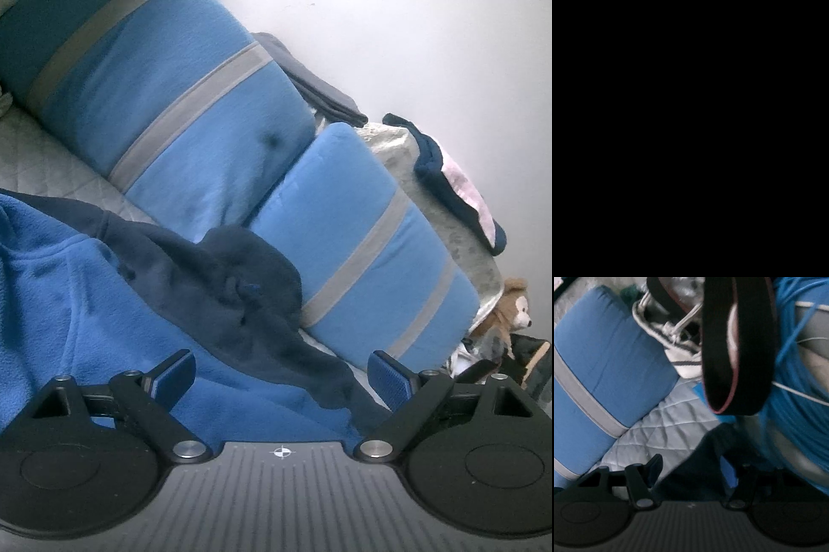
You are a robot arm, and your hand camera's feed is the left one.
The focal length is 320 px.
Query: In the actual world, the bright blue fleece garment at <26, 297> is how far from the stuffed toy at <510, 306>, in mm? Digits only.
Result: 1233
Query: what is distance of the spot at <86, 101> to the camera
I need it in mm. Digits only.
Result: 338
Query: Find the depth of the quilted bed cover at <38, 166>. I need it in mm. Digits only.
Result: 302
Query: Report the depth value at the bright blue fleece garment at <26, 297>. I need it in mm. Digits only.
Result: 161
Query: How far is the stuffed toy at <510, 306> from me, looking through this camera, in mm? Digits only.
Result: 887
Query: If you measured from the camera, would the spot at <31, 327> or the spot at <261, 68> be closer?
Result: spot at <31, 327>
